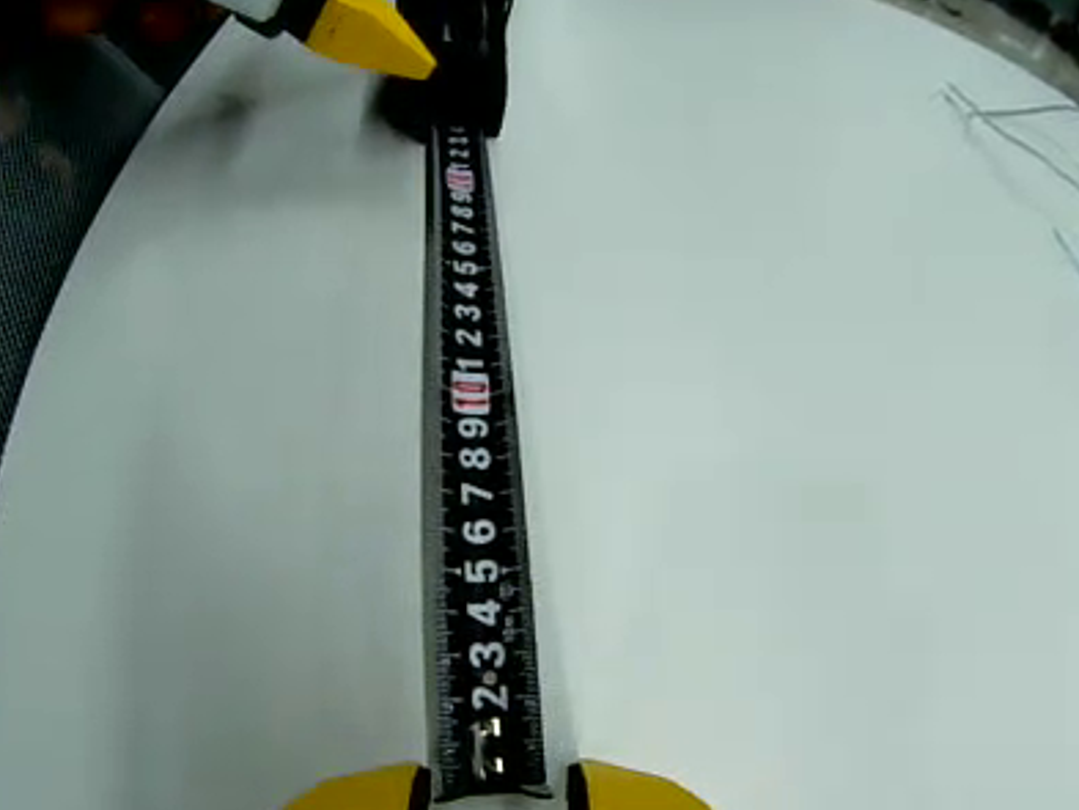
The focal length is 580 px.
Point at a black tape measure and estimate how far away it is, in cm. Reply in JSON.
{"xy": [481, 599], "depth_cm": 12.5}
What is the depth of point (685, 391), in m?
0.17
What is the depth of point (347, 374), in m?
0.17
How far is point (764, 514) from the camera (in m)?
0.15
